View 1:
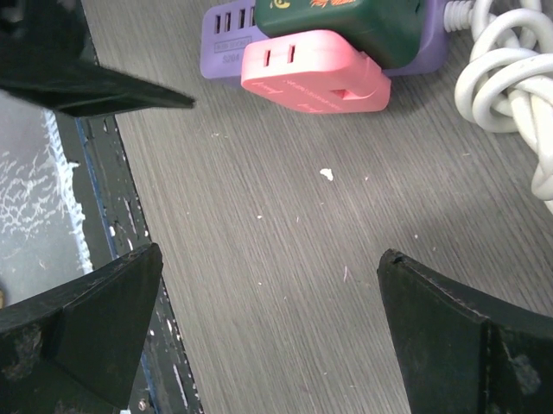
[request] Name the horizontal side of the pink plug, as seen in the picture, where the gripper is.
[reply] left
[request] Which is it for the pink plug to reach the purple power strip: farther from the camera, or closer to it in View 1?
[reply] farther
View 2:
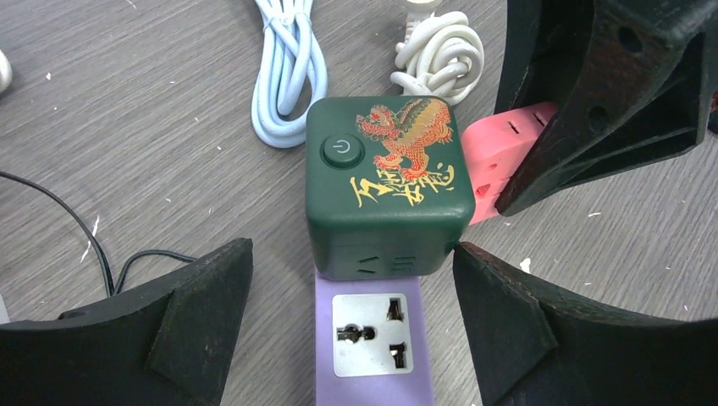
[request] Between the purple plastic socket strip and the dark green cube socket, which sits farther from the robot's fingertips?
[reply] the purple plastic socket strip
